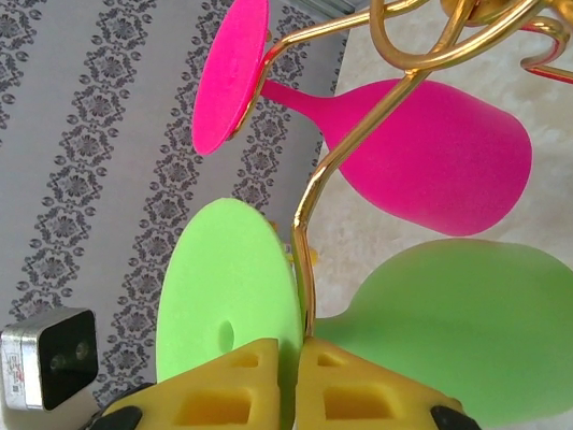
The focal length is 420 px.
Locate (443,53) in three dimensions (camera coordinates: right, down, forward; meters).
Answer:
(0.034, -0.035, 0.089)

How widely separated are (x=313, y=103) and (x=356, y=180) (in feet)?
0.158

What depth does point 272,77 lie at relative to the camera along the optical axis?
730mm

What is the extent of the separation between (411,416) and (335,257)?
1.758 ft

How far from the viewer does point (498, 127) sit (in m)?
0.225

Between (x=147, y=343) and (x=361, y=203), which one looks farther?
(x=147, y=343)

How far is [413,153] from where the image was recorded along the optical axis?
0.206 metres

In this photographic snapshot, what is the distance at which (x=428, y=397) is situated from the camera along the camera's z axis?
0.220 ft

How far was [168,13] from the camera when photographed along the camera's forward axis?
0.635m

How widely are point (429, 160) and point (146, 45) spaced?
0.553 metres

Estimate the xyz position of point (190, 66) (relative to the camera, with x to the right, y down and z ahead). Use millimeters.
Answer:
(-152, -236, 660)

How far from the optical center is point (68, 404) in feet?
0.763

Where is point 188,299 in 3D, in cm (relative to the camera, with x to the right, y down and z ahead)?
(-3.0, 2.6, 13.1)

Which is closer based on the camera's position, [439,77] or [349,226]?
[439,77]

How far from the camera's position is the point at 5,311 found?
0.568 meters

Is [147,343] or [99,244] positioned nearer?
[99,244]

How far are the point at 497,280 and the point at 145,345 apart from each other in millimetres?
611

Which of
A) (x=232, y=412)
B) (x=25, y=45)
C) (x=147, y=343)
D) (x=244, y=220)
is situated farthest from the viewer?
(x=147, y=343)

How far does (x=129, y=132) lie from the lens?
0.625 meters

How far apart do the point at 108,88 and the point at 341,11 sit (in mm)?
430

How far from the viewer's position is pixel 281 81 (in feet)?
2.419

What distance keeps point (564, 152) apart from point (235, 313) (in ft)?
1.166

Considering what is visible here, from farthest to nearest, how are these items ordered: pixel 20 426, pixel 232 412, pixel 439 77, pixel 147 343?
pixel 147 343
pixel 439 77
pixel 20 426
pixel 232 412
